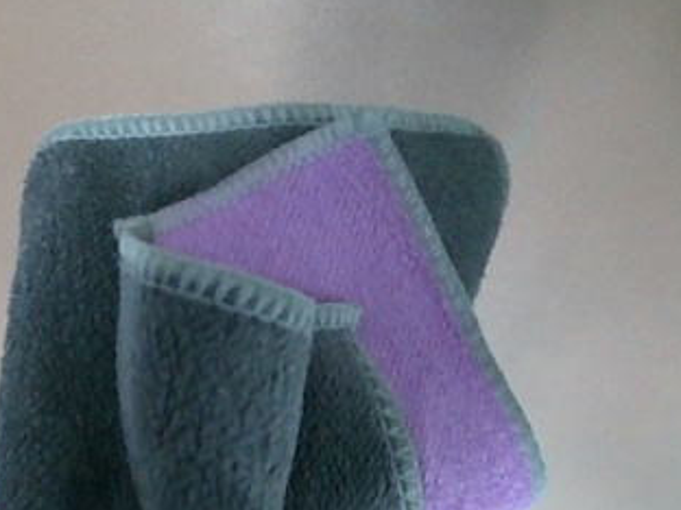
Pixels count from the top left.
Point (175, 345) lies at roughly 0.13m from the camera.
Judging by eye, the towel at pixel (221, 356) is 0.13m from the camera.
Relative to the camera, point (662, 290) sits at a depth of 0.63m.
distance from the towel at pixel (221, 356) to point (339, 489) is roughly 0.04m
Point (339, 489) has a depth from the camera of 0.15m.
